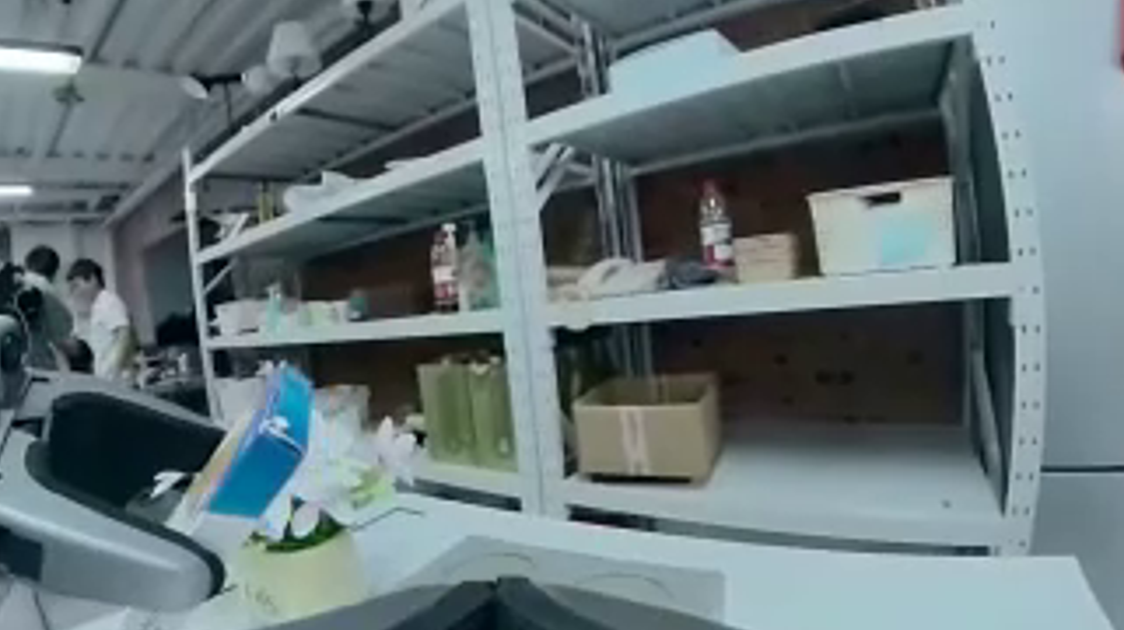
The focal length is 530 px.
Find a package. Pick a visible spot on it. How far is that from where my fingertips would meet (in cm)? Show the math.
Where the fingertips would meet: pixel (461, 572), depth ≈ 10.7 cm
Package: pixel (656, 428), depth ≈ 103.9 cm
Ahead = object depth - fingertip depth = 103.9 - 10.7 = 93.2 cm
Right of the fingertips ≈ 33.7 cm
Down from the fingertips ≈ 16.1 cm
Straight-line distance = sqrt(ahead^2 + right^2 + down^2) = sqrt(93.2^2 + 33.7^2 + 16.1^2) = 100.4 cm
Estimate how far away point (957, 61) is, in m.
0.752
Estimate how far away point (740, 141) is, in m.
1.363
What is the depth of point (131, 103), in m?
3.326
